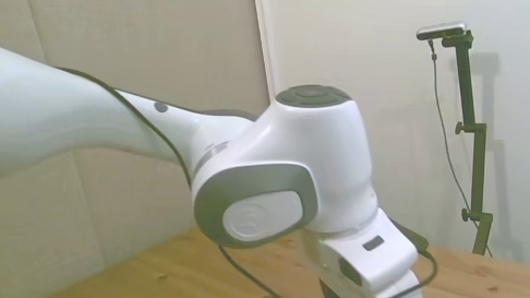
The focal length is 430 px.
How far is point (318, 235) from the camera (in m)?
0.426
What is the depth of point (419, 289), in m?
0.415
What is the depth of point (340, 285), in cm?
49.4
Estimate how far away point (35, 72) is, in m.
0.334
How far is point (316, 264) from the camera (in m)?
0.532
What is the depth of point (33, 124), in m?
0.327
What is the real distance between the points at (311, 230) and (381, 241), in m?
0.069
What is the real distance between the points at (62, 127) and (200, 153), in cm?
12.8
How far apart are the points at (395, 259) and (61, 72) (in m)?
0.342
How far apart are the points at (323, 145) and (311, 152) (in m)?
0.012
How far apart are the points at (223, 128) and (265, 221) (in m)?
0.127
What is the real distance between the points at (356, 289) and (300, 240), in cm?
11.0
